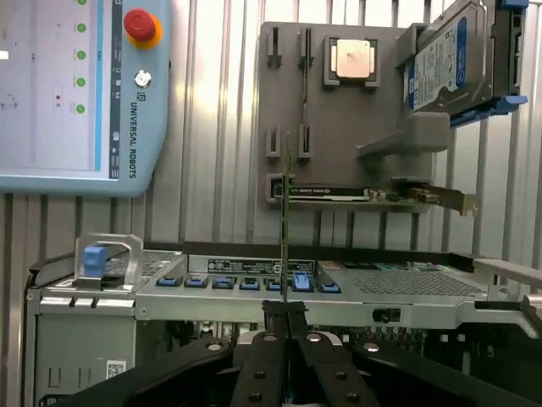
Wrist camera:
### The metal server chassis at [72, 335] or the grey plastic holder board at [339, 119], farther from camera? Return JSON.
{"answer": "grey plastic holder board"}

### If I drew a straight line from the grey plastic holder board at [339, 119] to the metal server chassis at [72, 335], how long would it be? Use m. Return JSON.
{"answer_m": 0.329}

